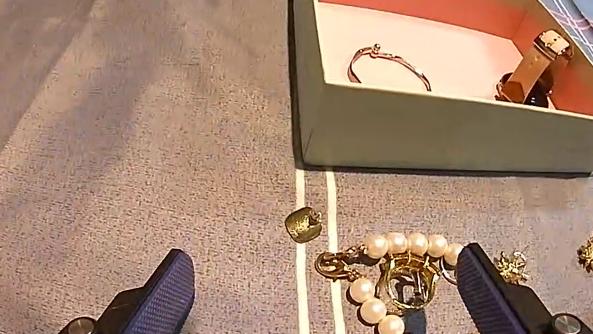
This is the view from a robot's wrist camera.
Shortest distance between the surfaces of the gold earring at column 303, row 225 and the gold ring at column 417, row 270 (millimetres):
28
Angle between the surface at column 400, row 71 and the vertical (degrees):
88
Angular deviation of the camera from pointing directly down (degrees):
35
